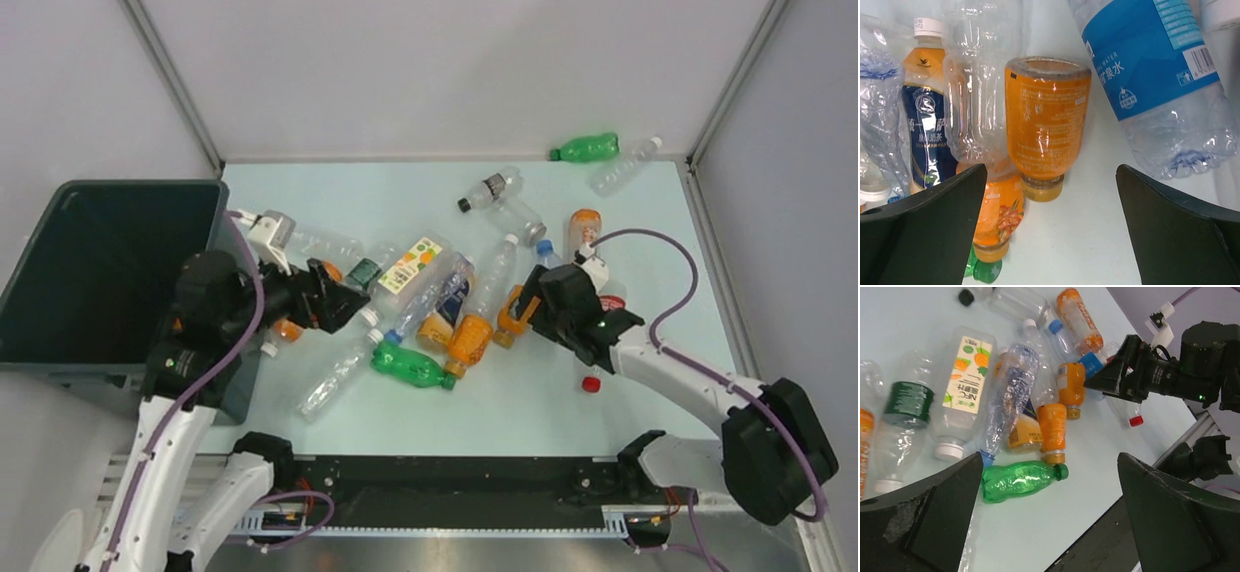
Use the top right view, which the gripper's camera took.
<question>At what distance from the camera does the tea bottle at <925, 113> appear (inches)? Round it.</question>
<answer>Looks like 9 in.</answer>
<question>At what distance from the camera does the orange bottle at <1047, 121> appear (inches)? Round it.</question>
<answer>Looks like 6 in.</answer>
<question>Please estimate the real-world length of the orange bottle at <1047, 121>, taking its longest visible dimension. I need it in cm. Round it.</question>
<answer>Somewhere around 12 cm.</answer>
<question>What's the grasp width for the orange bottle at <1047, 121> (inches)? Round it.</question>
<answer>I'd estimate 2 in.</answer>
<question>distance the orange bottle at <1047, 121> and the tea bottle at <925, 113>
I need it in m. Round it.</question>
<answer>They're about 0.13 m apart.</answer>
